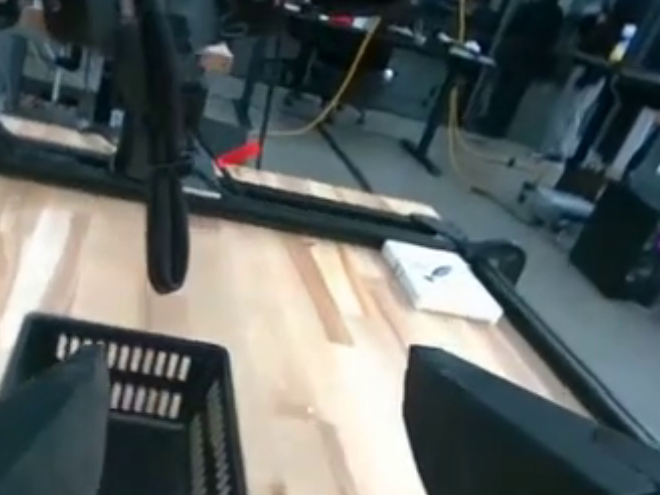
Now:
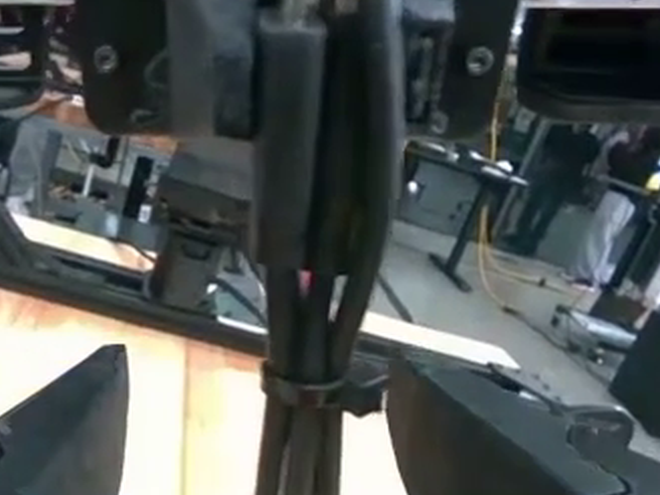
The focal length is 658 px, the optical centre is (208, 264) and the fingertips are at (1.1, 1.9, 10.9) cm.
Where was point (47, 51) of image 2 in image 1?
out of view
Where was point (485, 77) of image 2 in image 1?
[265, 2]
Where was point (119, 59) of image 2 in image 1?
[61, 3]
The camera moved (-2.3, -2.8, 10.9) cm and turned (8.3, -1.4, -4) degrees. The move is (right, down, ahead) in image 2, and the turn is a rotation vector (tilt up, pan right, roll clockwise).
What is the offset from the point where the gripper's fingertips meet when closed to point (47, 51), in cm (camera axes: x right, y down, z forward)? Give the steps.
Match in image 1: out of view, so can't triangulate
Depth by eye ≈ 15.2 cm
Right of the camera = (x − centre x) × depth / focal length = (47 − 208) × 15.2 / 658 = -3.7 cm
Down from the camera = (y − centre y) × depth / focal length = (51 − 264) × 15.2 / 658 = -4.9 cm
Offset = (right, down, depth) − fingertips = (-3.7, -4.9, 15.2) − (1.1, 1.9, 10.9) = (-4.8, -6.8, 4.3) cm
Would closing now pinch that exact spot? no
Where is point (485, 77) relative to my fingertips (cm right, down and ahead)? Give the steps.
Match in image 1: (265, 2)
Lens distortion: small
With the camera's turn undone = (265, 2) rotated by (-8.3, 1.4, 4) degrees = (293, 111)
Disparity in x = 293 − 485 = -192 px
Pixels from centre = 293 − 208 = 85 px
Depth = (focal length × move right − pixels from centre × move ahead) / disparity = (658 × (-2.3) − 85 × 10.9) / (-192) = (-1513.4 − 926.5) / (-192) = -2439.9 / (-192) = 12.7 cm
Right of the camera = (x − centre x) × depth / focal length = (485 − 208) × 12.7 / 658 = 5.3 cm
Down from the camera = (y − centre y) × depth / focal length = (77 − 264) × 12.7 / 658 = -3.6 cm
Offset = (right, down, depth) − fingertips = (5.3, -3.6, 12.7) − (1.1, 1.9, 10.9) = (4.2, -5.5, 1.8) cm
Would closing now pinch that exact spot? no
